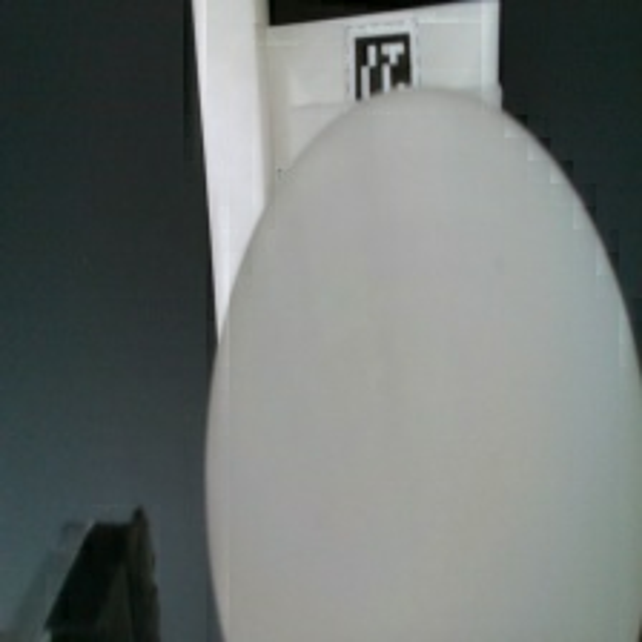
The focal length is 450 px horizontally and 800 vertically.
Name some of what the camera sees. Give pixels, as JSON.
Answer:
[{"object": "bulb", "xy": [431, 374]}]

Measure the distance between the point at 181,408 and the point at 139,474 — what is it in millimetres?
30

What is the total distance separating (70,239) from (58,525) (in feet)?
0.271

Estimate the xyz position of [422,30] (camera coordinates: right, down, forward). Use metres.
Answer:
(0.037, -0.061, 0.171)

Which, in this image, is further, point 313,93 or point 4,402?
point 4,402

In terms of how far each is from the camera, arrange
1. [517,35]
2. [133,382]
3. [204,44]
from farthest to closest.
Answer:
[133,382] → [517,35] → [204,44]

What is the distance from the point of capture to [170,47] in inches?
7.22

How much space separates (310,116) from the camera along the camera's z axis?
0.580 ft

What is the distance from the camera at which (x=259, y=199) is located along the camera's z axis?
0.521ft

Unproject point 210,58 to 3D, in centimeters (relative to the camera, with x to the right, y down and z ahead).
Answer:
(-3.8, -4.8, 15.2)

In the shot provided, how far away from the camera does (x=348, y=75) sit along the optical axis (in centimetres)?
17.4

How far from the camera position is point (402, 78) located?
0.173 metres

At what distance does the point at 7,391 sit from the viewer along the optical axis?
213mm

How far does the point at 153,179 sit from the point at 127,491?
87mm

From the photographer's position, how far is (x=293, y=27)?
0.174 meters

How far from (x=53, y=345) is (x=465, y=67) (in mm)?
191

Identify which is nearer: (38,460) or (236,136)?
(236,136)

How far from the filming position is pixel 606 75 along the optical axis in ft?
0.578
